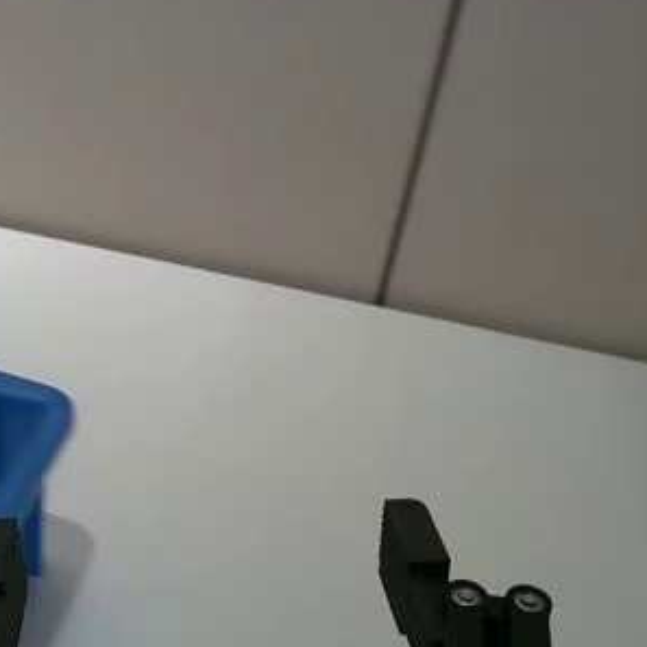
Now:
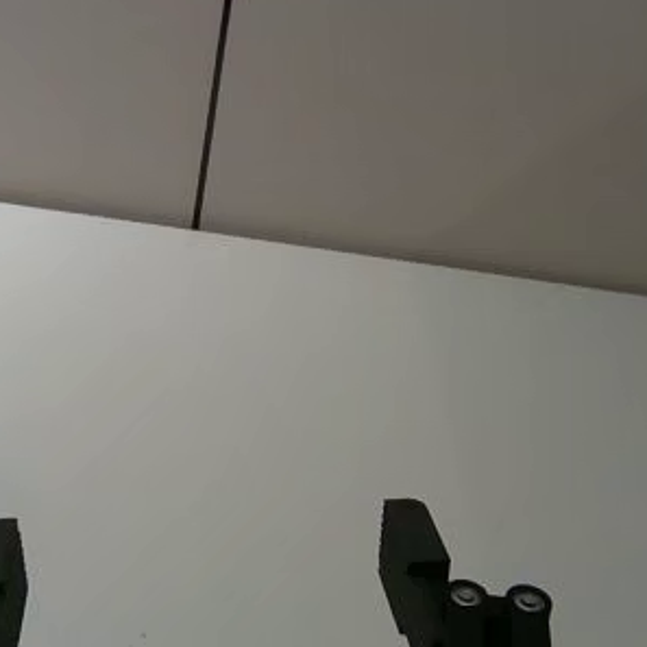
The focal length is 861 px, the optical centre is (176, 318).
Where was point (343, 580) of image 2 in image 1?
out of view
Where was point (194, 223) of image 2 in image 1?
[379, 298]
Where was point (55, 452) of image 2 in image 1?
[246, 532]
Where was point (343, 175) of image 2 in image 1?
[541, 261]
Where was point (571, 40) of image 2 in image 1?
out of view
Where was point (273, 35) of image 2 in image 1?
[480, 118]
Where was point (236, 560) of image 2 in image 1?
out of view
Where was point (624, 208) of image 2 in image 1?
out of view
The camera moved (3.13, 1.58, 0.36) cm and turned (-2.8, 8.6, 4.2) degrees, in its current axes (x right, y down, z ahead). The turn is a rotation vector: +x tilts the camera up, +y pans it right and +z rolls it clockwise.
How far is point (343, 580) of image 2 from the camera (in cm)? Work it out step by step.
In image 1: out of view, so can't triangulate
Depth by eye ≈ 32.2 cm
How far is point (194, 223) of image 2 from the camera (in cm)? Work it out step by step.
In image 1: (379, 298)
Lens distortion: small
Corrected for the turn = (379, 298) rotated by (2.8, -8.6, -4.2) degrees = (243, 247)
Parallax in x = 243 − 194 = 49 px
Pixels from centre = 243 − 176 = 67 px
Depth = (focal length × move right − pixels from centre × move ahead) ÷ parallax = (861 × 3.13 − 67 × 0.36) ÷ 49 = (2694.93 − 24.12) ÷ 49 = 2670.81 ÷ 49 = 54.5 cm
